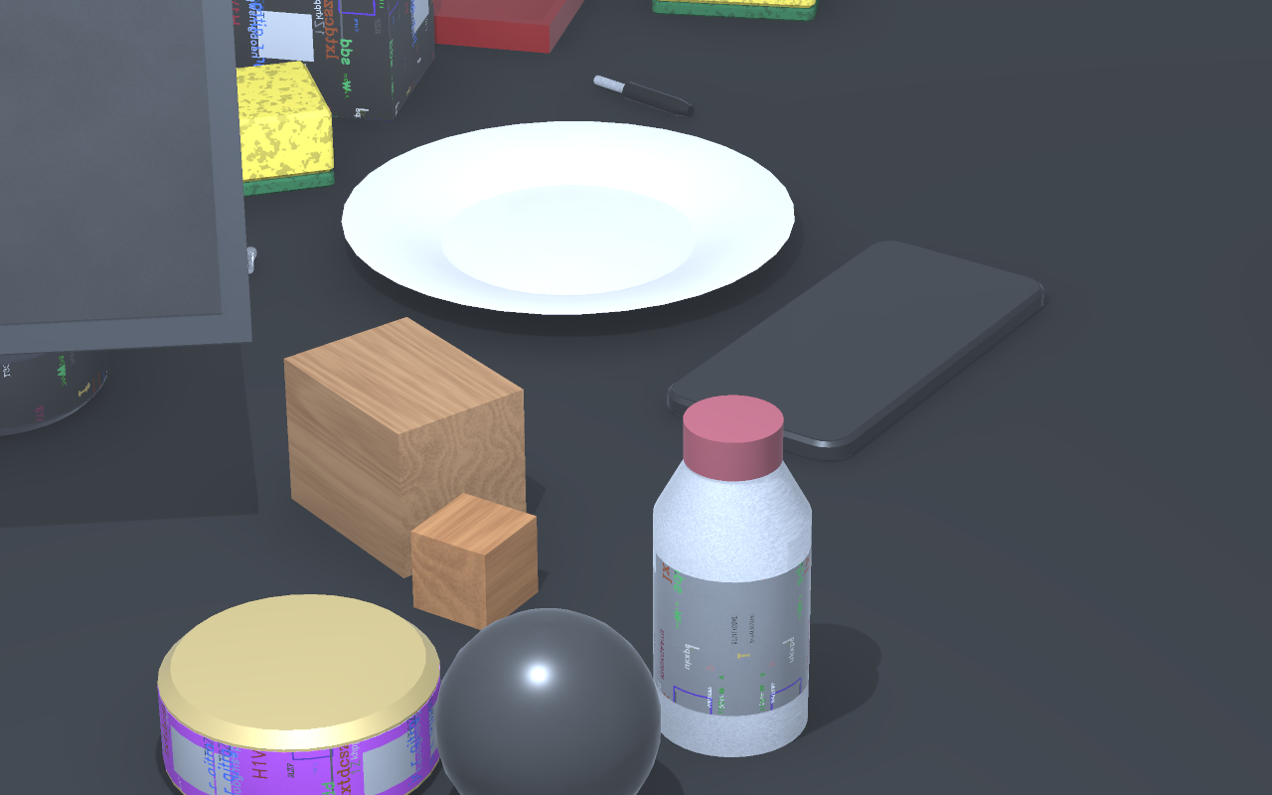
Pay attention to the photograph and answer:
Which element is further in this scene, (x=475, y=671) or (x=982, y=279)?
(x=982, y=279)

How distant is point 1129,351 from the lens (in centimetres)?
136.8

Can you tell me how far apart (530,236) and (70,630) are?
0.32m

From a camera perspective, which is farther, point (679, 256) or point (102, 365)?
point (679, 256)

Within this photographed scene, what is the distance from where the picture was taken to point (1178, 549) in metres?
1.24

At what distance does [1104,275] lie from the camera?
4.672ft

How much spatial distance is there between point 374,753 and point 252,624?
6.9 centimetres

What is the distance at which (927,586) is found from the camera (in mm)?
1220

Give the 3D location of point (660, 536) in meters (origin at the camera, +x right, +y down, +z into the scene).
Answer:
(0.007, 0.042, 1.111)

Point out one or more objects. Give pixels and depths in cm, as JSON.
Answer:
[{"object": "phone", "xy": [865, 345], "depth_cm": 135.6}, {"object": "bottle", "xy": [731, 585], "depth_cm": 110.3}]

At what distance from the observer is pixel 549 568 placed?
1232 mm

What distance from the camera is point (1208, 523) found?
1.26m

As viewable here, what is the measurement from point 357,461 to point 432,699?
0.14 meters

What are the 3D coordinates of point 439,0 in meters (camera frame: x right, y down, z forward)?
(-0.088, -0.179, 1.668)

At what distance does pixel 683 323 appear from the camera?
4.561 feet

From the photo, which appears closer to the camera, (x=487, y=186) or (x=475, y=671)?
(x=475, y=671)

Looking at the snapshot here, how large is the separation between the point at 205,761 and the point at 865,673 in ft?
0.71

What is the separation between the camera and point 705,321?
1.39 meters
